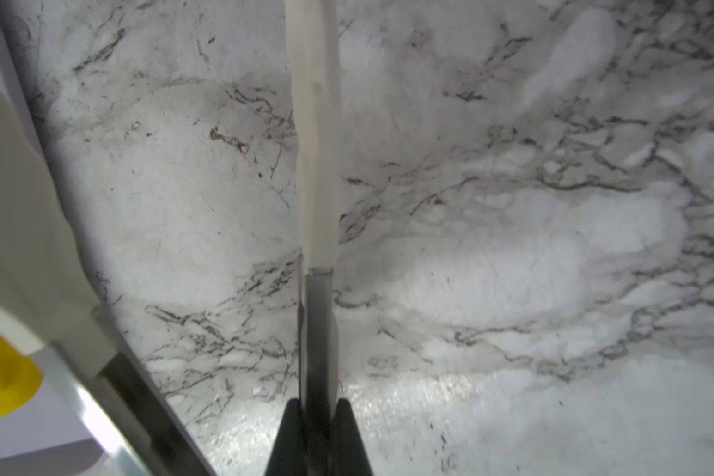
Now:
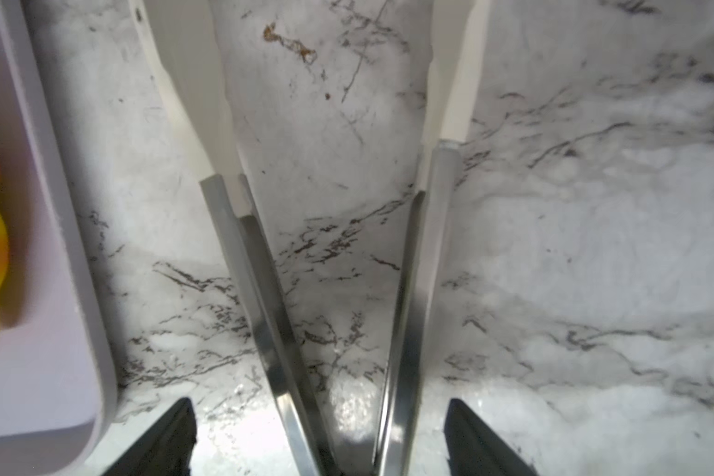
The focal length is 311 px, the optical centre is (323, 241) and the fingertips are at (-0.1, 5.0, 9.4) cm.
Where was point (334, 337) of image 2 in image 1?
[283, 351]
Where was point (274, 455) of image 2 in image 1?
[249, 446]
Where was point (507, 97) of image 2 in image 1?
[387, 165]
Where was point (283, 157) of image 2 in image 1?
[233, 221]
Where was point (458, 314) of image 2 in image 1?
[372, 326]
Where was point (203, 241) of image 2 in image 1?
[180, 288]
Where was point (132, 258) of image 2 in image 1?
[129, 304]
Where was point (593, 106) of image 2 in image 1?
[449, 167]
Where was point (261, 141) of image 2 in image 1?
[216, 211]
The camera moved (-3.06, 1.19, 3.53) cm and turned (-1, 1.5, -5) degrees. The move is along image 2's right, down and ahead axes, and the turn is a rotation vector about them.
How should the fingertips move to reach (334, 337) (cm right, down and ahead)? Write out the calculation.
Same point in image 1: (283, 351)
Lens distortion: small
Without the rotation = (283, 351) rotated by (1, -1.5, 5) degrees = (266, 341)
Disparity in x = 266 - 334 = -68 px
Pixels from centre = 266 - 323 = -57 px
Depth = (focal length * move right - pixels from centre * move ahead) / disparity = (311 * (-3.06) - (-57) * 3.53) / (-68) = (-951.66 - (-201.21)) / (-68) = -750.45 / (-68) = 11.0 cm
Right of the camera ≈ 0.4 cm
Down from the camera ≈ 3.2 cm
Offset = (right, down, depth) - fingertips = (0.4, 3.2, 11.0) - (-0.1, 5.0, 9.4) = (0.5, -1.8, 1.6) cm
Between the fingers? no
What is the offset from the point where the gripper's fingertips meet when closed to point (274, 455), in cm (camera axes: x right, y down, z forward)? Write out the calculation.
Same point in image 1: (249, 446)
Lens distortion: small
Without the rotation = (249, 446) rotated by (1, -1.5, 5) degrees = (224, 432)
Disparity in x = 224 - 274 = -50 px
Pixels from centre = 224 - 323 = -99 px
Depth = (focal length * move right - pixels from centre * move ahead) / disparity = (311 * (-3.06) - (-99) * 3.53) / (-50) = (-951.66 - (-349.47)) / (-50) = -602.19 / (-50) = 12.0 cm
Right of the camera ≈ -1.9 cm
Down from the camera ≈ 7.7 cm
Offset = (right, down, depth) - fingertips = (-1.9, 7.7, 12.0) - (-0.1, 5.0, 9.4) = (-1.8, 2.7, 2.6) cm
Between the fingers? no
